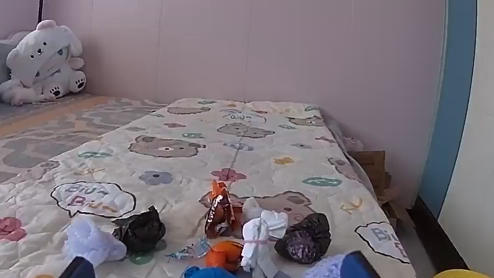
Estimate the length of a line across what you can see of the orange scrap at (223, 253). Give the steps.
Physical size ≈ 4.5 cm
Edge pixels: (208, 250), (241, 258)
Size in pixels = √((241 - 208)² + (258 - 250)²) = 34 px
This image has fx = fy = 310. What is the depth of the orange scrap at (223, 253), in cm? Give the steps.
Depth = focal length × physical size / size in pixels = 310 × 4.5 / 34 = 41.0 cm
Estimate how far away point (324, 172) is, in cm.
79.8
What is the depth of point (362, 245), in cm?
47.7
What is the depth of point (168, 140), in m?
1.006
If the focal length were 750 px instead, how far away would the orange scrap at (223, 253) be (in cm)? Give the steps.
Depth = focal length × physical size / size in pixels = 750 × 4.5 / 34 = 99.3 cm
